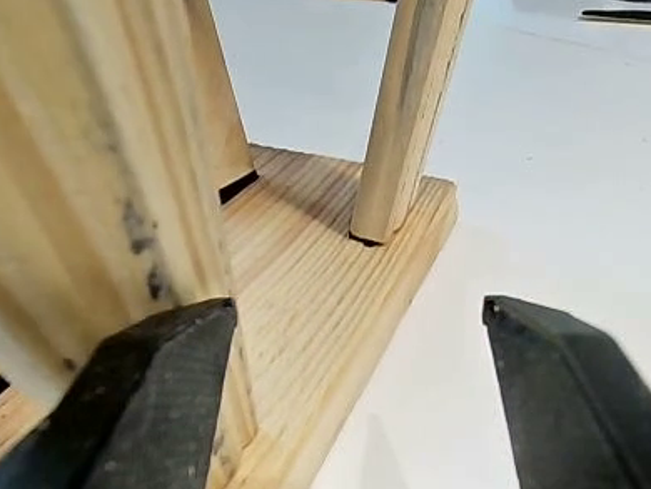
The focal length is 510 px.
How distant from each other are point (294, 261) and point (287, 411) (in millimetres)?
76

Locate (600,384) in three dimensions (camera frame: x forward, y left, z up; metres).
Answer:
(0.061, -0.035, -0.018)

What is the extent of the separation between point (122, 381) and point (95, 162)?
0.104 ft

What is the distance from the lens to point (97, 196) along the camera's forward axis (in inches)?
3.13

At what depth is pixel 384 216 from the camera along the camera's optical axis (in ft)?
0.692

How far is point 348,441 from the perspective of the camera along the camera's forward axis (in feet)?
0.551

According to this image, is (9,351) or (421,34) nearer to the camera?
(9,351)

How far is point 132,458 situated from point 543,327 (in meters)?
0.060

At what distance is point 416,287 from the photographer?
222 mm

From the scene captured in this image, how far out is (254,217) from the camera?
0.805 ft

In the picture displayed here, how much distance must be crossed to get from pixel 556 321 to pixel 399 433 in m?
0.106

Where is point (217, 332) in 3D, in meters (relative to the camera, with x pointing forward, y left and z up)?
(0.092, 0.019, -0.016)

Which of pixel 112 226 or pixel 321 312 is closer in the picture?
pixel 112 226

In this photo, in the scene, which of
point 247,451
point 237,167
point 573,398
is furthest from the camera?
point 237,167

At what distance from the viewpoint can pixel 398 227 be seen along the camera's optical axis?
0.223 metres

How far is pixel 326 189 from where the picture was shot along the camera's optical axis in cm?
25.8

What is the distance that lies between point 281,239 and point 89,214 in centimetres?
15.1

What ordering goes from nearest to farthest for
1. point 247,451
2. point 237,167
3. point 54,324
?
point 54,324 < point 247,451 < point 237,167

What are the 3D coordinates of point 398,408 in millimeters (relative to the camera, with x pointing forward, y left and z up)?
(177, -26, -59)

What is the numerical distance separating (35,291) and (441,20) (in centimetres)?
14.6

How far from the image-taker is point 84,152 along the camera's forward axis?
0.251ft

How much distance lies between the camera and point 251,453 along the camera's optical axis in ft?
0.472

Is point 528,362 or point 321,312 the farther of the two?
point 321,312
